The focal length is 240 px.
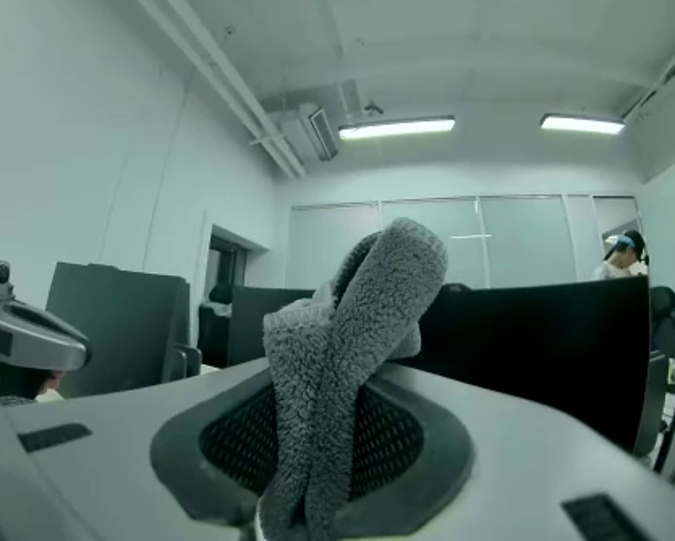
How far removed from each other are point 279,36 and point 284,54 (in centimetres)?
22.3

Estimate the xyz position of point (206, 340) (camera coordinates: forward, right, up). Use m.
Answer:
(1.883, -1.084, -0.619)

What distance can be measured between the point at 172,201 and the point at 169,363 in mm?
1706

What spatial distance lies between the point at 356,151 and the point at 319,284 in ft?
6.084

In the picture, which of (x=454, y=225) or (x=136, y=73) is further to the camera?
(x=454, y=225)

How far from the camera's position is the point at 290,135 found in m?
2.599

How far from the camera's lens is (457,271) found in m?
2.653

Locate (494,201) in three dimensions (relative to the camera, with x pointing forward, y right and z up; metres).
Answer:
(2.626, 1.905, 0.773)

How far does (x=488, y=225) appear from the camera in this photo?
2.619 metres

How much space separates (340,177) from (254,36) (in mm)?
1948

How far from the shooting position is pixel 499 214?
2.597m

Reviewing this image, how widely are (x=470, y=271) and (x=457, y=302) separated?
2.737 meters

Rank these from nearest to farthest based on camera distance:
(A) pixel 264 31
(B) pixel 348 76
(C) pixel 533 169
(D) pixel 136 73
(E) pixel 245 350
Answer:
1. (E) pixel 245 350
2. (D) pixel 136 73
3. (A) pixel 264 31
4. (B) pixel 348 76
5. (C) pixel 533 169

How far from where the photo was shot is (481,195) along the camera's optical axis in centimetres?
266.8

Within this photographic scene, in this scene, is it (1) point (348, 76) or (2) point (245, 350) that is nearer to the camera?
(2) point (245, 350)

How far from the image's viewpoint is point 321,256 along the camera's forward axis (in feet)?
9.902

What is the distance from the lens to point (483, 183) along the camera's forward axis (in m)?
2.678

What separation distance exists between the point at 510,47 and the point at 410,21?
1.164m

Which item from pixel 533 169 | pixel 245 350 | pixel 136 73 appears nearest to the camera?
pixel 245 350

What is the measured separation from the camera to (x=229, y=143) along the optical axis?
7.114 feet

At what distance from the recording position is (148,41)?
3.314 feet

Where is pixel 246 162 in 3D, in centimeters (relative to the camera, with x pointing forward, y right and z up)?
(252.0, -104.3, 123.1)
